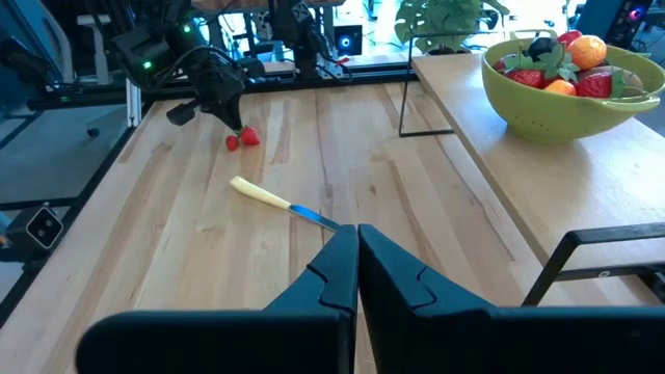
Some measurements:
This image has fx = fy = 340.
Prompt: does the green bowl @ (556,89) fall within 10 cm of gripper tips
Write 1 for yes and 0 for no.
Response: 0

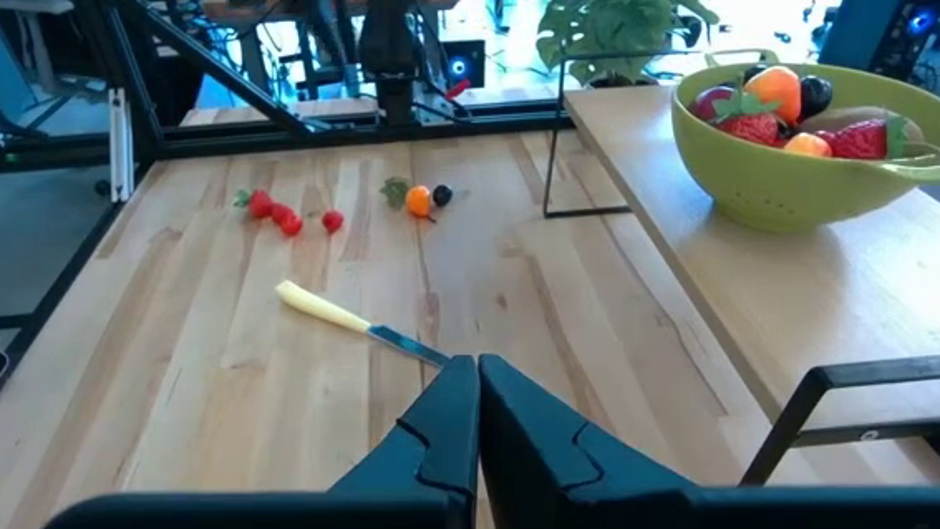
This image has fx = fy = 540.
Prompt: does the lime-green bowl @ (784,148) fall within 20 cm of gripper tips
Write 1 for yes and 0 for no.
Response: 0

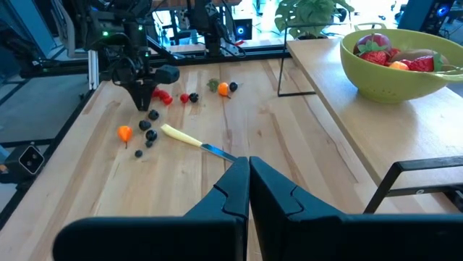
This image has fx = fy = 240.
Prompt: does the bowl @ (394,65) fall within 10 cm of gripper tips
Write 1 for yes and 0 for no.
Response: 0

